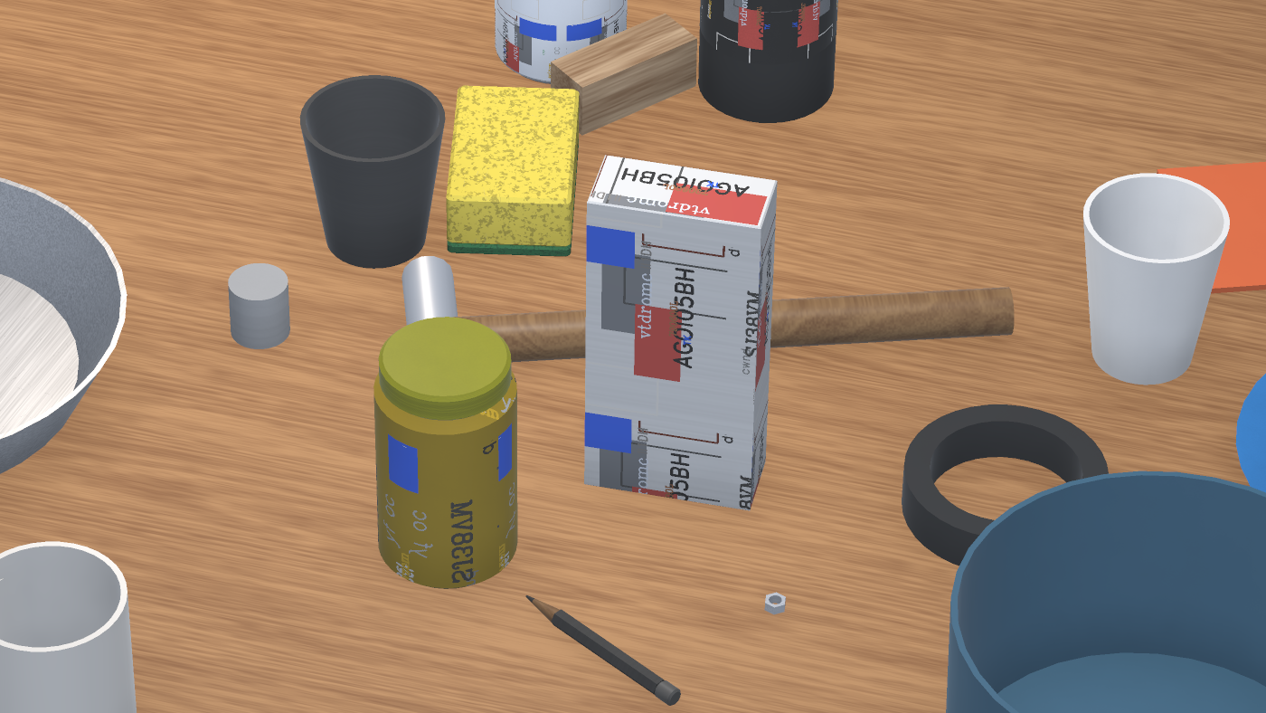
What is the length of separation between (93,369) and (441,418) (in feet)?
0.750

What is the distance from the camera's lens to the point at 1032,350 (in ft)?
7.944

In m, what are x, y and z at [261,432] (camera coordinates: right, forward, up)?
(-0.189, 2.362, -0.039)

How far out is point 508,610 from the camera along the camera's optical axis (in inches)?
89.09

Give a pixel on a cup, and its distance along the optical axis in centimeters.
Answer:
[1150,272], 234.1 centimeters

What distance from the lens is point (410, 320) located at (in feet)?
7.879

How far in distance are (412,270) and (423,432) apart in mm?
238

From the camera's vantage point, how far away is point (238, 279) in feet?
7.894

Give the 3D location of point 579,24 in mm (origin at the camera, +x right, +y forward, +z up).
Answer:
(-30, 2566, 183)

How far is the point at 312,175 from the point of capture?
8.027ft

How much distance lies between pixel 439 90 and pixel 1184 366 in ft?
1.515

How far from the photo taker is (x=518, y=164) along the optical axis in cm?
247.6

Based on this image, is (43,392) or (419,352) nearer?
(419,352)

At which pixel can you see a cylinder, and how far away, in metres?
(259, 306), 2.395 metres

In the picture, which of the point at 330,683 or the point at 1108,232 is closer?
the point at 330,683

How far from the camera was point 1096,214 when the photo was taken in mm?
2383

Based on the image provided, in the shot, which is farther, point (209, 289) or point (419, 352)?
point (209, 289)

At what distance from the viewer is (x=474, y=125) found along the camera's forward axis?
2.502 m

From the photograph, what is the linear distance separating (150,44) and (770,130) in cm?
35.6
